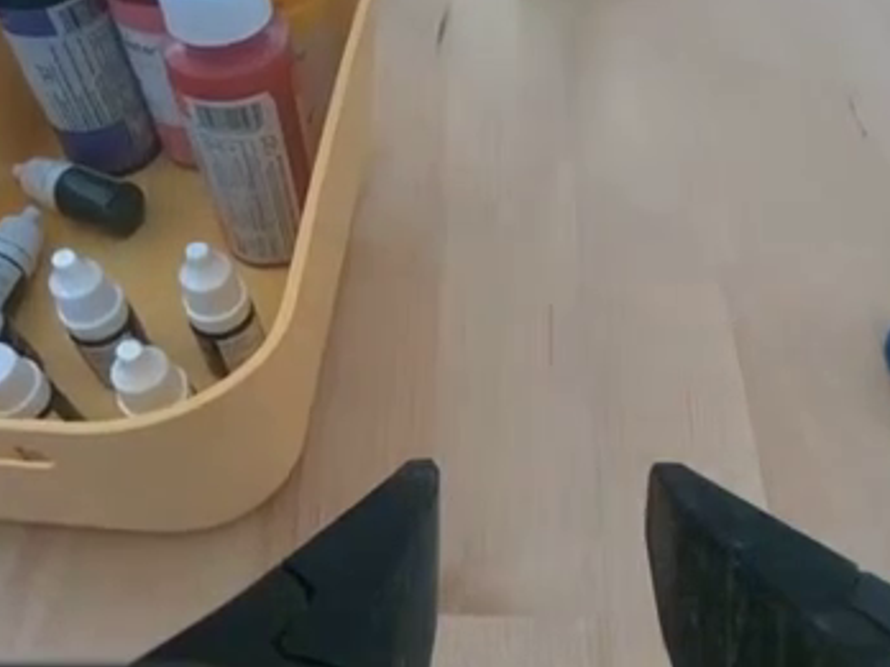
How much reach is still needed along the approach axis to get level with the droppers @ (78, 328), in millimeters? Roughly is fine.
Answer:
113 mm
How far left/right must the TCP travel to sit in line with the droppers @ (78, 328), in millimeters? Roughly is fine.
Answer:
Left: 116 mm
